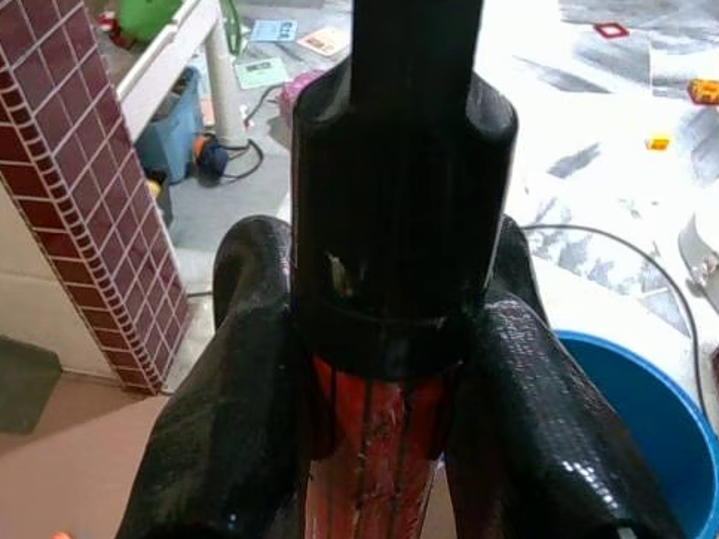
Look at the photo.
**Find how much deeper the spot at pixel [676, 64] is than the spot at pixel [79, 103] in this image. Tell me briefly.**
Just about 79.0 cm.

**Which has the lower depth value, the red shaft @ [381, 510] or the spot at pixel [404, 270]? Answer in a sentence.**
The spot at pixel [404, 270] sits closer.

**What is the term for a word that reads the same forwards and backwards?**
Such a word is called a palindrome.

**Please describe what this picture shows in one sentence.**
A glossy black device with a red section beneath it dominates the foreground, while a cluttered room with scattered papers, a blue container and a column covered in dark red tiles is visible behind it.

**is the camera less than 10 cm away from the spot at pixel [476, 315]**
Yep.

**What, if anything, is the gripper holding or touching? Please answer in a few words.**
A black and red object.

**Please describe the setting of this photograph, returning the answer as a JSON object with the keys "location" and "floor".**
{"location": "indoor room", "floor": "pale grey and white patterned surface with items scattered on it"}

